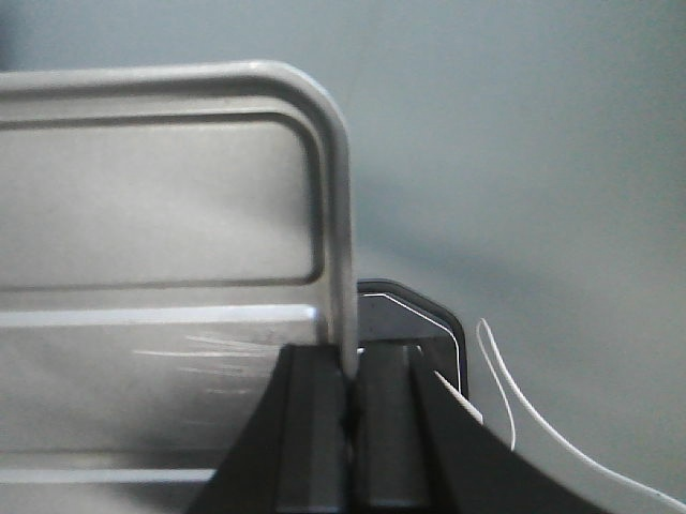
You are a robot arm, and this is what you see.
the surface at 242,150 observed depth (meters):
0.117
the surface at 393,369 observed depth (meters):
0.104
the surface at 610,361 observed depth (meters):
0.975
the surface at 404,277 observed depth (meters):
1.063
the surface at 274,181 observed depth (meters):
0.118
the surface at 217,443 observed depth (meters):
0.132
